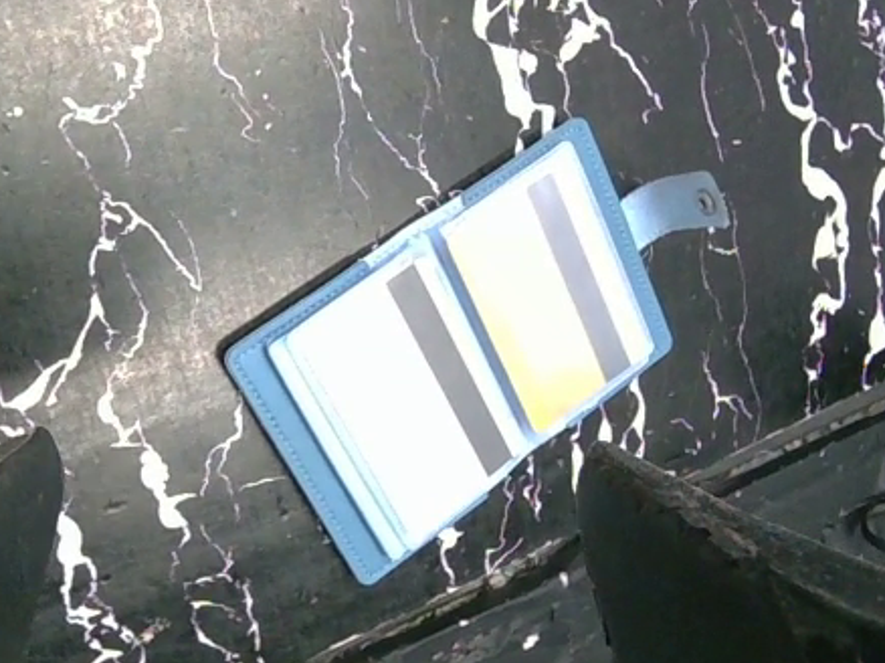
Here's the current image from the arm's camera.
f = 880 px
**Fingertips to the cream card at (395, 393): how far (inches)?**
The gap from the gripper tips to the cream card at (395, 393) is around 5.9 inches.

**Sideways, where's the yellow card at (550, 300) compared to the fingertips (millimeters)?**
The left/right gap between the gripper fingers and the yellow card at (550, 300) measures 84 millimeters to the right.

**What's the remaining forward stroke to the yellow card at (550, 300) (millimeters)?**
Depth-wise, along the approach, the yellow card at (550, 300) lies in front of the fingers by 134 millimeters.

